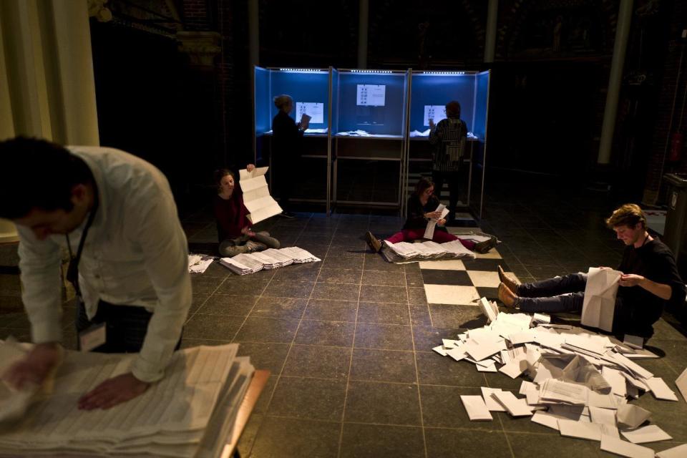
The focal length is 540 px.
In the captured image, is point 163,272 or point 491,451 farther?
point 491,451

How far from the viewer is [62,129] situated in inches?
159

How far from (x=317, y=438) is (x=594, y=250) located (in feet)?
14.8

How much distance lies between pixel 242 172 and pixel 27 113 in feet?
6.93

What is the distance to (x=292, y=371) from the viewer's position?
3156 mm

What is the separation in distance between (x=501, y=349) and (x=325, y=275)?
1928 mm

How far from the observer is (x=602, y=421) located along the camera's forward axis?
2.70 m

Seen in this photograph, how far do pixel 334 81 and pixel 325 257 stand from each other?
3.61 metres

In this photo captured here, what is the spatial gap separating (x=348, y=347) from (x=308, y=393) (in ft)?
2.04

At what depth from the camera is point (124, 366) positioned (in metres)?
1.47

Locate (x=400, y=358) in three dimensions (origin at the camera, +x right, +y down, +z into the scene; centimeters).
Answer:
(36, 81, 336)

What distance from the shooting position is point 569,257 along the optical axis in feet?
18.4

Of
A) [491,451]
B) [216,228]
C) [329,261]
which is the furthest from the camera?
[216,228]

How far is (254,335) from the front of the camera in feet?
11.9

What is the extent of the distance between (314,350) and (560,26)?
10.3 meters

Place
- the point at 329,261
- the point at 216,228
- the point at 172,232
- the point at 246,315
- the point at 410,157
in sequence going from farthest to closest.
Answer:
the point at 410,157, the point at 216,228, the point at 329,261, the point at 246,315, the point at 172,232

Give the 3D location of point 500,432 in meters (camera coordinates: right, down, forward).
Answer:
(0.77, 0.99, 2.62)

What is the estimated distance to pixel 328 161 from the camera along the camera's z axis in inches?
290

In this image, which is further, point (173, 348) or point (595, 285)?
point (595, 285)

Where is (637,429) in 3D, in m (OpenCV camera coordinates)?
(1.45, 0.99, 2.65)

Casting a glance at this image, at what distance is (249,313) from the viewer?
3.99m

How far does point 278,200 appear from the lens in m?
7.86

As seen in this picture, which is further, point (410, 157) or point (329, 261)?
point (410, 157)
